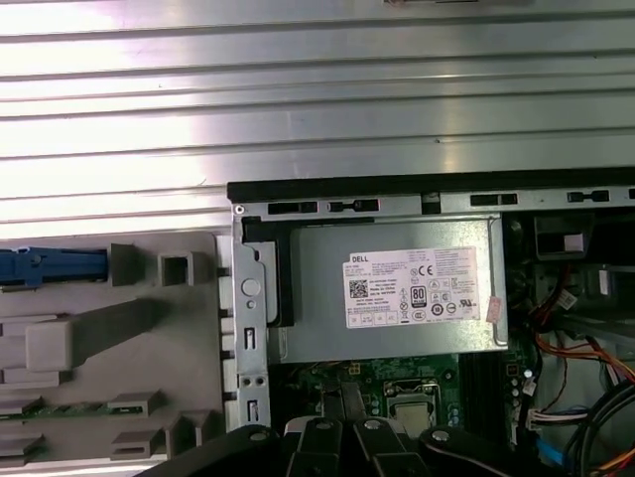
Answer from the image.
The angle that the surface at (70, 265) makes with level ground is 90°.
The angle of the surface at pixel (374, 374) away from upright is 88°.
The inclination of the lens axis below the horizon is 86°.
